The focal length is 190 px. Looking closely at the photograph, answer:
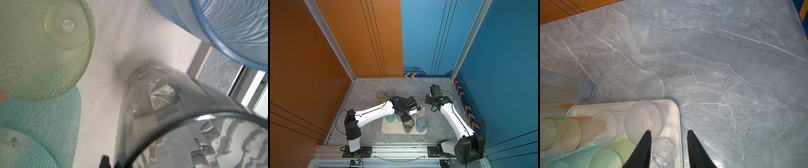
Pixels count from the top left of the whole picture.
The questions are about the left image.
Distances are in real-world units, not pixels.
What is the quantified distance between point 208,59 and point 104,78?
119 millimetres

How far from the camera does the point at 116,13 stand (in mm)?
201

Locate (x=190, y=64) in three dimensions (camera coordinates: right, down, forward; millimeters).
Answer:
(63, -23, 228)

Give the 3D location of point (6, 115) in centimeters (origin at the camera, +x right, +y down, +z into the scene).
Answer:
(-8.0, 1.8, 11.8)

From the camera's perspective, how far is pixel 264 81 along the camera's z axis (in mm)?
250

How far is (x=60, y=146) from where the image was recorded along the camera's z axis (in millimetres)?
129

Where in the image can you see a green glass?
[28,29]

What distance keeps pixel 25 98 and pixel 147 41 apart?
0.448ft

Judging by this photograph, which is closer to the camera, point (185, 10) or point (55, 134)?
point (185, 10)

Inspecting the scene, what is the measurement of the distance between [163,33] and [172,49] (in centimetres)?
2.0

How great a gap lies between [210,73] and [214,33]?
0.171 metres

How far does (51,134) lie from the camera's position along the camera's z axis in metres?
0.127

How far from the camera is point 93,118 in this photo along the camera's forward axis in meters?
0.242

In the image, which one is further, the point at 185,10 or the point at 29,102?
the point at 29,102

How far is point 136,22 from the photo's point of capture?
0.207m

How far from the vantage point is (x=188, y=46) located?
0.723 feet

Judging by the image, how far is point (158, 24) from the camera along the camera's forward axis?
20.9 cm
